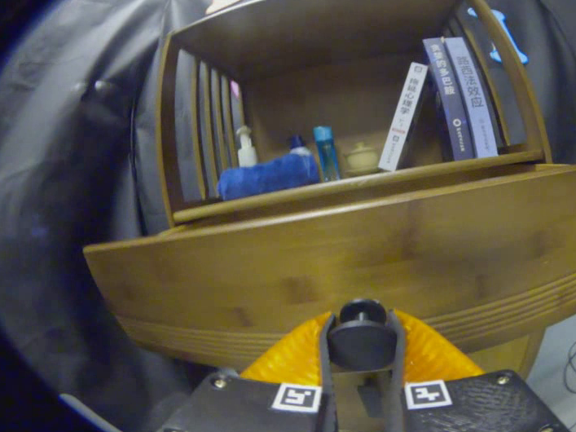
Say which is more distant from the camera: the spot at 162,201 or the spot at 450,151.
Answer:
spot at 162,201
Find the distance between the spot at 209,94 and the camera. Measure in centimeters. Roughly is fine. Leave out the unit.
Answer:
51
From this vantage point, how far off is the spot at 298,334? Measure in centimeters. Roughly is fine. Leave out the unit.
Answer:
12
